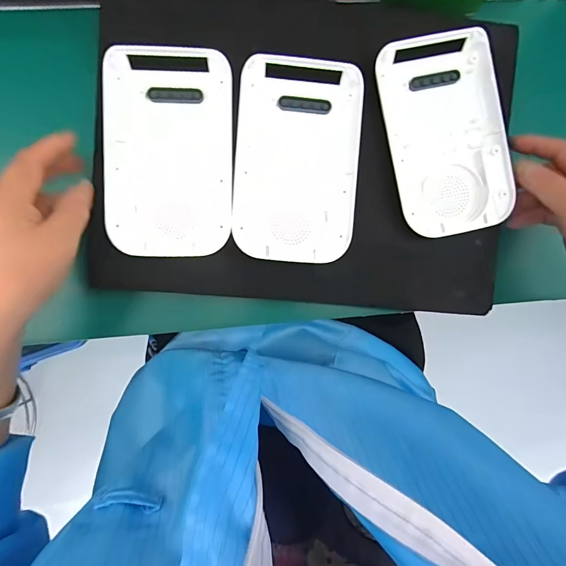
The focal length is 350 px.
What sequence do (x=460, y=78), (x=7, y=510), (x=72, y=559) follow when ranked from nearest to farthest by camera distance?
(x=72, y=559) → (x=7, y=510) → (x=460, y=78)

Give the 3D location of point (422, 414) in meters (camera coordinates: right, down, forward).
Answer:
(0.096, 0.090, 0.242)

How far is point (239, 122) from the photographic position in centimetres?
27.7

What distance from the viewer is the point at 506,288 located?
0.41 meters

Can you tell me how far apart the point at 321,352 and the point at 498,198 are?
0.716ft

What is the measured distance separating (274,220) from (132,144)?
0.13 metres

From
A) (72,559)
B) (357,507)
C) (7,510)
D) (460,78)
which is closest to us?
(357,507)

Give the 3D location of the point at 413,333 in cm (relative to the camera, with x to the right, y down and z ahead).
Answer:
(17.2, 6.7, 46.3)

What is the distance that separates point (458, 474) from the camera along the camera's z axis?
0.20 metres

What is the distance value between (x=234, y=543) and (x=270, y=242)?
7.78 inches

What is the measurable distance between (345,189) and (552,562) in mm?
253

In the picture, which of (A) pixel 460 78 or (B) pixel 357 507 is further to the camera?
(A) pixel 460 78

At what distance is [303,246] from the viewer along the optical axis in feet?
0.94

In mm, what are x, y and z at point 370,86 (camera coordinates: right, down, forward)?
(72, -162, 290)

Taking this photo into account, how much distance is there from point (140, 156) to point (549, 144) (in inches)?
13.02

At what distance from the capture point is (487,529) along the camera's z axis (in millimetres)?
186

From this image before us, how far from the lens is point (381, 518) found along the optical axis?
0.14 metres

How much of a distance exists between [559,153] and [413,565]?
30.9cm

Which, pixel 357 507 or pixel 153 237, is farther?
pixel 153 237

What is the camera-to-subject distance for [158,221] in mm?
278

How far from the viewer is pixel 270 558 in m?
0.15

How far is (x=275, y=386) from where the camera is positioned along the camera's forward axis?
0.26m
